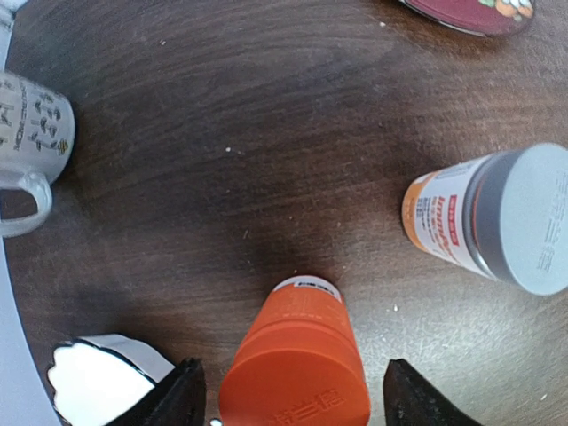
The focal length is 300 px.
**Question:** How far left or right of the fingertips is the grey cap? Tell me briefly.
**Answer:** Probably 69 mm right.

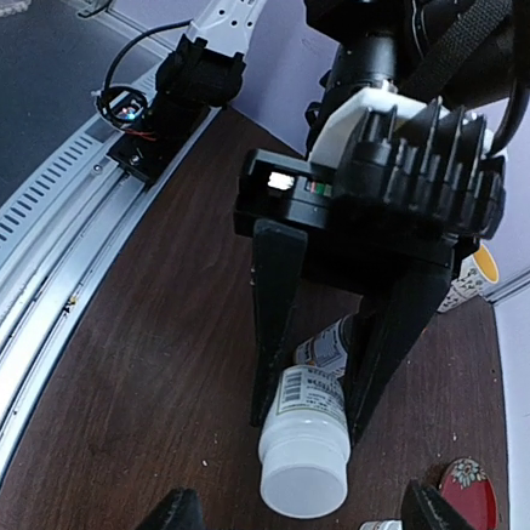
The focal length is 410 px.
**Question:** How far left or right of the fingertips is the white bottle at column 305, row 449? Tell me briefly.
**Answer:** Probably 1 mm right.

